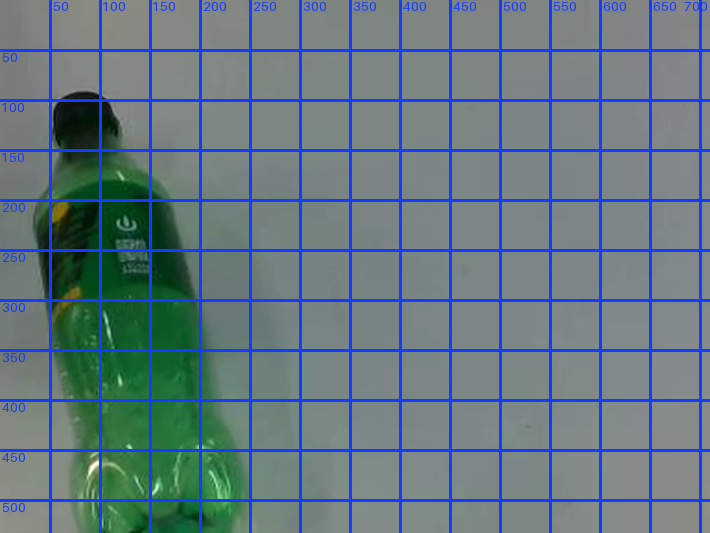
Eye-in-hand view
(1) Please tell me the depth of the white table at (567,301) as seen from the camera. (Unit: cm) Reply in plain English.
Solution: About 50.9 centimetres.
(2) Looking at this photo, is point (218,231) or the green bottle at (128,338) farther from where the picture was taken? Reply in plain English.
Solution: My answer is point (218,231).
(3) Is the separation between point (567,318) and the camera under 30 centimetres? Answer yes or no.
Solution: no
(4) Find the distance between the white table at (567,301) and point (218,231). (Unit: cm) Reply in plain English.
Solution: It's about 16.7 centimetres.
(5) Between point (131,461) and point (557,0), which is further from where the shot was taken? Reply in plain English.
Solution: Point (557,0), by depth.
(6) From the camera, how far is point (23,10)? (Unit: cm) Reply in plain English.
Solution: 65.3 centimetres.
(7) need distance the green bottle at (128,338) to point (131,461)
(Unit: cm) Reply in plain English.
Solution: Around 5.1 centimetres.
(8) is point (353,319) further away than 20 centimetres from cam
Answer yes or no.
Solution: yes
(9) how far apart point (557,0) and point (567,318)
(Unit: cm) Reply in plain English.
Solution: Roughly 23.3 centimetres.
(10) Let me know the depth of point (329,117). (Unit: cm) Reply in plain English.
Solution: Depth: 59.2 centimetres.
